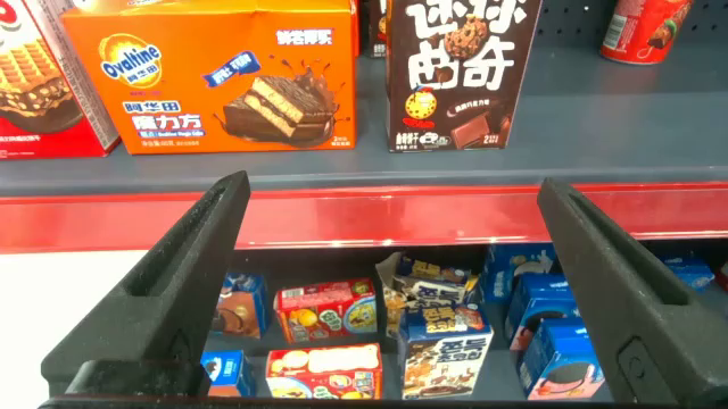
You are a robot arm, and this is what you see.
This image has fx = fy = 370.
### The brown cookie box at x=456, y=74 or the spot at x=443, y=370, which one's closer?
That would be the brown cookie box at x=456, y=74.

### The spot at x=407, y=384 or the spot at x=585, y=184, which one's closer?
That would be the spot at x=585, y=184.

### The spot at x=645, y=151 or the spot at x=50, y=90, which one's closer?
That would be the spot at x=50, y=90.

